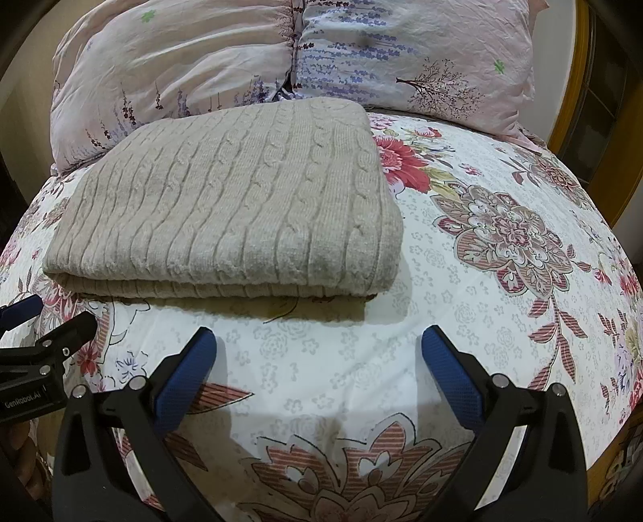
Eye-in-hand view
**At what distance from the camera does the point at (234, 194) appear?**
12 cm

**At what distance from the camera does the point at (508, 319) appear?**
11 cm

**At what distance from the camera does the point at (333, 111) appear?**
16 cm

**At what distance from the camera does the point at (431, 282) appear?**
13 cm

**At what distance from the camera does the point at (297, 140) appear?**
14 cm

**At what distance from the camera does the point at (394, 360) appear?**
10 cm

